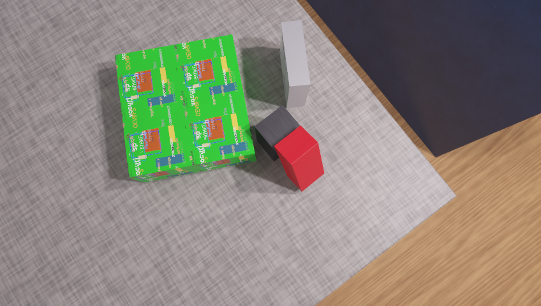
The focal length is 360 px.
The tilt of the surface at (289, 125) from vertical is 90°.
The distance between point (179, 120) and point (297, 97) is 17.8 cm.
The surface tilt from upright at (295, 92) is 0°.
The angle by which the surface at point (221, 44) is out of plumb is 90°.
